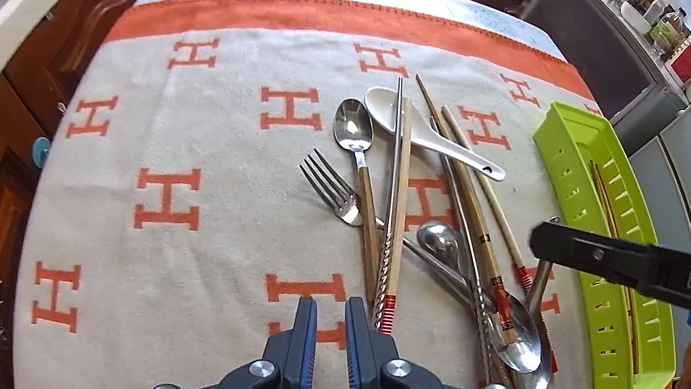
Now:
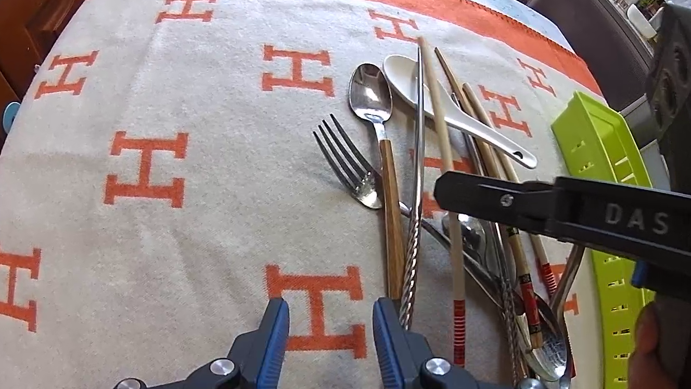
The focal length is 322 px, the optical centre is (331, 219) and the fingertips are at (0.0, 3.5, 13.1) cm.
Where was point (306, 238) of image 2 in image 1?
[298, 251]
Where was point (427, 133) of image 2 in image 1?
[404, 157]
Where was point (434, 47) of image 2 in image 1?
[415, 74]
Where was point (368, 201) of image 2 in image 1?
[349, 219]
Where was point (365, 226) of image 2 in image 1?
[347, 240]
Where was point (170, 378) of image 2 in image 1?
[189, 364]
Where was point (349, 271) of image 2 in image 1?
[334, 277]
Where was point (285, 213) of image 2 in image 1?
[280, 232]
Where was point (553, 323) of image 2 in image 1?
[525, 321]
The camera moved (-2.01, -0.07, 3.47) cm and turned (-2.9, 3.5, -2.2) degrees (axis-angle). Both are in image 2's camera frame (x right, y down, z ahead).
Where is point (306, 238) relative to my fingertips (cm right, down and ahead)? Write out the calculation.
Match in image 1: (298, 251)
Lens distortion: small
Corrected for the turn = (298, 251) rotated by (2.9, -3.5, 2.2) degrees = (277, 233)
Shift in x = 277 - 306 = -29 px
Pixels from centre = 277 - 331 = -54 px
Depth = (focal length * move right - pixels from centre * move ahead) / shift = (322 * (-2.01) - (-54) * 3.47) / (-29) = (-647.22 - (-187.38)) / (-29) = -459.84 / (-29) = 15.9 cm
Right of the camera = (x - centre x) * depth / focal length = (306 - 331) * 15.9 / 322 = -1.2 cm
Down from the camera = (y - centre y) * depth / focal length = (238 - 219) * 15.9 / 322 = 0.9 cm
Offset = (right, down, depth) - fingertips = (-1.2, 0.9, 15.9) - (0.0, 3.5, 13.1) = (-1.2, -2.6, 2.8) cm
Would closing now pinch that exact spot? no
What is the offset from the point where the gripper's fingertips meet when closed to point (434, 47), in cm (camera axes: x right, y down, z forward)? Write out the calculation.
Match in image 1: (415, 74)
Lens distortion: too large to triangulate
Depth by eye ≈ 23.7 cm
Right of the camera ≈ 8.8 cm
Down from the camera ≈ -14.7 cm
Offset = (right, down, depth) - fingertips = (8.8, -14.7, 23.7) - (0.0, 3.5, 13.1) = (8.8, -18.2, 10.6) cm
Would closing now pinch that exact spot? no
